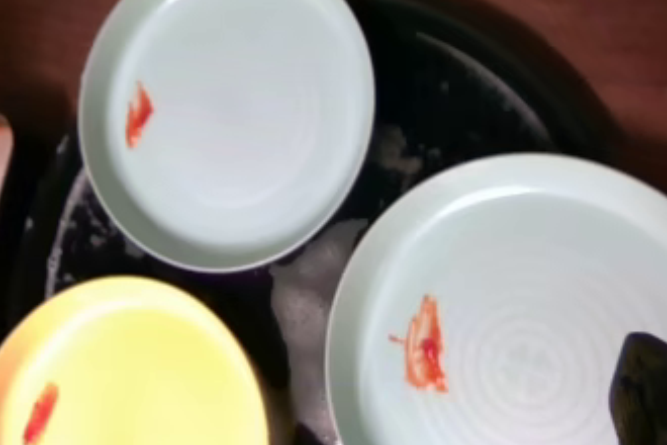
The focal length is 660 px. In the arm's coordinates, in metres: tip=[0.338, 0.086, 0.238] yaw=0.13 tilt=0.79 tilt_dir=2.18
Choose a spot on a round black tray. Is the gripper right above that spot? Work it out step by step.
Round black tray: pixel (482, 98)
Where the gripper would land: (499, 341)
Gap right in the picture: about 0.001 m
Gap up in the picture: about 0.120 m
Picture right, in the arm's axes = (cos(yaw), sin(yaw)) = (cos(0.13), sin(0.13)) = (0.992, 0.130)
Picture up, in the arm's axes = (-sin(yaw), cos(yaw)) = (-0.130, 0.992)
Move = gap right * picture right + gap up * picture up = 0.001 * (0.992, 0.130) + 0.120 * (-0.130, 0.992) = (-0.015, 0.119) m
Target = tip + move = (0.338, 0.086) + (-0.015, 0.119) = (0.323, 0.205) m
Distance to move = sqrt((-0.015)^2 + 0.119^2) = 0.120 m
Lined up (within 0.02 m)? 0.120 >= 0.02, so no
